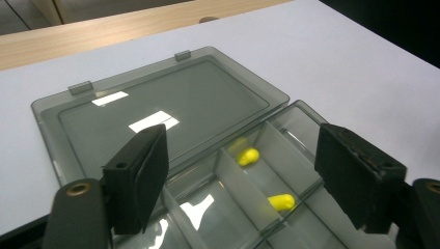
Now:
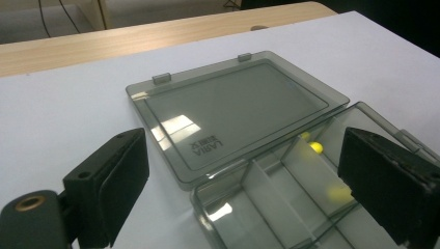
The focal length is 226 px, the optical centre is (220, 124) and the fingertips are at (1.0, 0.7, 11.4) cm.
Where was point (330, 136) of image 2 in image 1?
[268, 139]
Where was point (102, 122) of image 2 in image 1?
out of view
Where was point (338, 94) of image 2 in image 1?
[279, 93]
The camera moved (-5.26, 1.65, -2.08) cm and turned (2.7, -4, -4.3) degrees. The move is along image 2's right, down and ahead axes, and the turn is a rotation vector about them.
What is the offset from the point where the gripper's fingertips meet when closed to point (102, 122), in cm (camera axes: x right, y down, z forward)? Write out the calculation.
In image 1: out of view, so can't triangulate
Depth ≈ 21.2 cm
Right of the camera = (x - centre x) × depth / focal length = (102 - 220) × 21.2 / 226 = -11.1 cm
Down from the camera = (y - centre y) × depth / focal length = (122 - 124) × 21.2 / 226 = -0.2 cm
Offset = (right, down, depth) - fingertips = (-11.1, -0.2, 21.2) - (1.0, 0.7, 11.4) = (-12.1, -0.9, 9.8) cm
Would the fingertips close on that exact spot? no
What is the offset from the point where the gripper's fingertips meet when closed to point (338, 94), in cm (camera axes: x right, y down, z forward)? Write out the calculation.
In image 1: (279, 93)
Lens distortion: small
Corrected for the turn = (279, 93) rotated by (-2.7, 4, 4.3) degrees = (298, 108)
Disparity in x = 298 - 338 = -40 px
Pixels from centre = 298 - 220 = 78 px
Depth = (focal length × move right - pixels from centre × move ahead) / disparity = (226 × (-5.26) - 78 × (-2.08)) / (-40) = (-1188.76 - (-162.24)) / (-40) = -1026.52 / (-40) = 25.7 cm
Right of the camera = (x - centre x) × depth / focal length = (338 - 220) × 25.7 / 226 = 13.4 cm
Down from the camera = (y - centre y) × depth / focal length = (94 - 124) × 25.7 / 226 = -3.4 cm
Offset = (right, down, depth) - fingertips = (13.4, -3.4, 25.7) - (1.0, 0.7, 11.4) = (12.4, -4.1, 14.3) cm
Would the fingertips close on that exact spot? no
